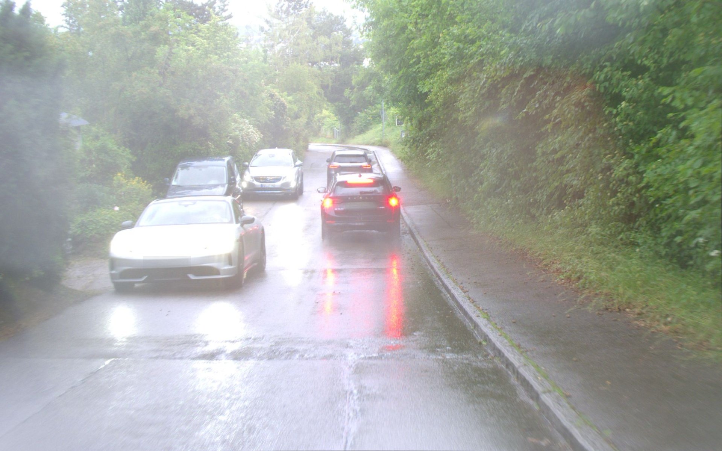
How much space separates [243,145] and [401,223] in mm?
19512

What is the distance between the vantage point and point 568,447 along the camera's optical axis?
25.4 feet

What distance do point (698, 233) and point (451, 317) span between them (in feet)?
11.5

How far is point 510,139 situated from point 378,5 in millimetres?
6853

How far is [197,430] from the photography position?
8.68 metres

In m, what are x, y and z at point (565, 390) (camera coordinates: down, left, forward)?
(1.19, -1.46, 9.09)

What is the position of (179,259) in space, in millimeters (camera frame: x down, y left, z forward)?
(551, 2604, 18755)

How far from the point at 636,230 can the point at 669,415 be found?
878cm

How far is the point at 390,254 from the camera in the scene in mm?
25179

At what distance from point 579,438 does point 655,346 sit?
3.78 m

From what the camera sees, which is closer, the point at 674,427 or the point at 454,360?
the point at 674,427

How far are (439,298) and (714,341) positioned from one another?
730cm

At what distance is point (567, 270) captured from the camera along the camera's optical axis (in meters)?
19.2

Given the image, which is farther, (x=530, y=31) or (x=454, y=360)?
(x=530, y=31)

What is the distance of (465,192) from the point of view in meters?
36.8

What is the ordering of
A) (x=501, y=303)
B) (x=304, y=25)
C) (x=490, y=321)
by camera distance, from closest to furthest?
(x=490, y=321)
(x=501, y=303)
(x=304, y=25)

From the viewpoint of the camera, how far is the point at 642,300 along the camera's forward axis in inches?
549

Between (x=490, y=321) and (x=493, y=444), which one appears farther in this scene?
(x=490, y=321)

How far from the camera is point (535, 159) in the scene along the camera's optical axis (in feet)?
78.4

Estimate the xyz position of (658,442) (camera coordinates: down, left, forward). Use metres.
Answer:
(1.25, -1.70, 7.31)

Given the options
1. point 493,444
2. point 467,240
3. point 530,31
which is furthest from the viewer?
point 467,240

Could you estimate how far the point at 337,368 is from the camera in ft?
37.9

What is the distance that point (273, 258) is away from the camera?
73.0 ft
